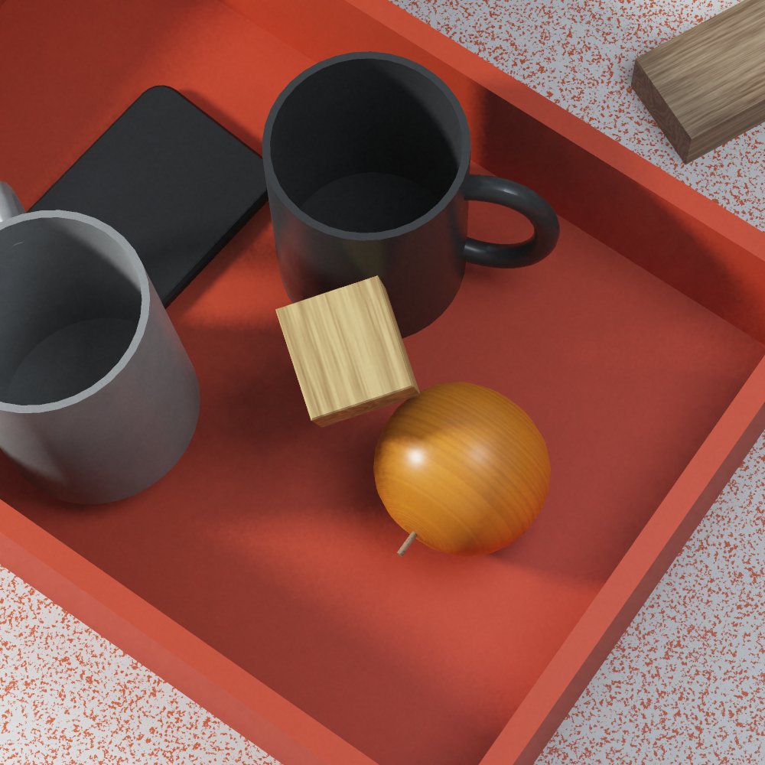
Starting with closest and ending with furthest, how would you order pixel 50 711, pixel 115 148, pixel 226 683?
pixel 226 683, pixel 50 711, pixel 115 148

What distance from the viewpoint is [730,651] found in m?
0.95

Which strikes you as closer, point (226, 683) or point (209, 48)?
point (226, 683)

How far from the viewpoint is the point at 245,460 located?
973 millimetres

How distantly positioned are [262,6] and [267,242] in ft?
0.33

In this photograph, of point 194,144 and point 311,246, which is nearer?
point 311,246

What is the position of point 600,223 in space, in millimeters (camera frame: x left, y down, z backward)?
(-89, -64, -987)

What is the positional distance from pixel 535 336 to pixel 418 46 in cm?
12.8

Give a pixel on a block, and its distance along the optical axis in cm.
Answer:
(347,352), 88.7 cm

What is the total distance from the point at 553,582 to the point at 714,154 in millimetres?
199

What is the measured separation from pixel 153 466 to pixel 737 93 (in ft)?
0.94

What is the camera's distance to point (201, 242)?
3.269 ft

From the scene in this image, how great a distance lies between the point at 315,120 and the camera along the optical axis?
37.41 inches

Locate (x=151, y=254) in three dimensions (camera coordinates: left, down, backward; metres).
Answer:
(0.095, -0.052, -0.995)

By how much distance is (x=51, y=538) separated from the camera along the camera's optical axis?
888mm

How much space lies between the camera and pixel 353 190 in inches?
39.69

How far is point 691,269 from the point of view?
96.9 cm

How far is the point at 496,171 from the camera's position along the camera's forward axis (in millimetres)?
1010
